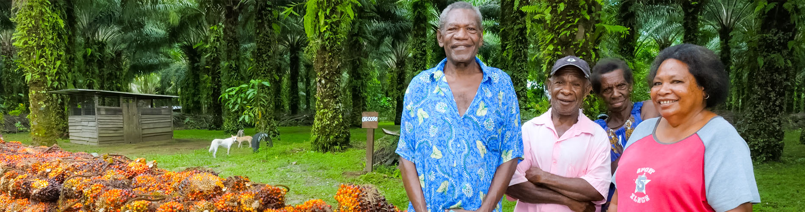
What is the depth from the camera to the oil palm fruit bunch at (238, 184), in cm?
249.4
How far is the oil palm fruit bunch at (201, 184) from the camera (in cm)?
238.1
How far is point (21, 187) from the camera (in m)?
2.889
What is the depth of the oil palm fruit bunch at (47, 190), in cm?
271.9
